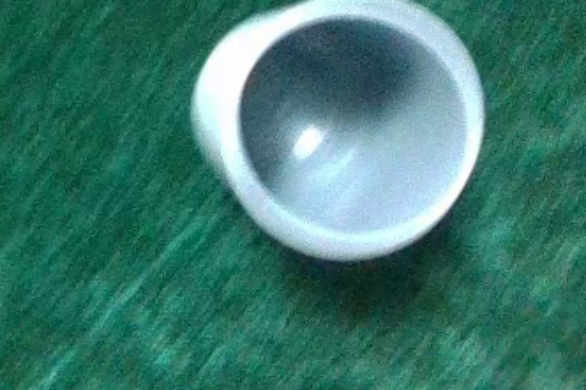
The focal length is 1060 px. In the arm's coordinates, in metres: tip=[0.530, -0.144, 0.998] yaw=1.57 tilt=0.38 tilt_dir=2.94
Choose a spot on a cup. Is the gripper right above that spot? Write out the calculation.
Cup: at (339, 101)
Spot straight below the gripper: (115, 149)
Offset right in the image ≈ 0.079 m
Offset up in the image ≈ 0.018 m
Image right, in the arm's axes = (cos(yaw), sin(yaw)) = (cos(1.57), sin(1.57)) = (0.001, 1.000)
Image up, in the arm's axes = (-sin(yaw), cos(yaw)) = (-1.000, 0.001)
Move = offset right × image right + offset up × image up = 0.079 × (0.001, 1.000) + 0.018 × (-1.000, 0.001) = (-0.018, 0.079) m
New position = tip + move = (0.530, -0.144) + (-0.018, 0.079) = (0.512, -0.065) m
Distance to move = √((-0.018)² + 0.079²) = 0.081 m
Lined up (within 0.02 m)? 0.081 ≥ 0.02, so no
